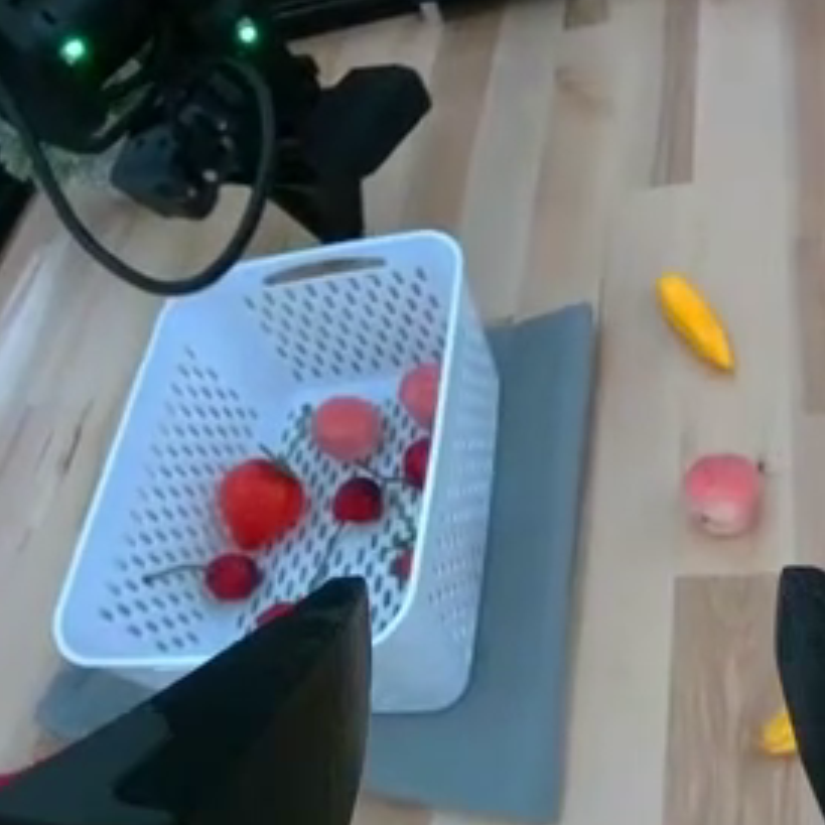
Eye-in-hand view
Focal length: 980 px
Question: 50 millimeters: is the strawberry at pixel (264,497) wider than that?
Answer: nope

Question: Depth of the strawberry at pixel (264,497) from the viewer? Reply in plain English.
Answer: 443 millimeters or so.

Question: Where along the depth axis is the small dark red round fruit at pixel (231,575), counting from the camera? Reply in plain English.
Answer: Somewhere near 439 millimeters.

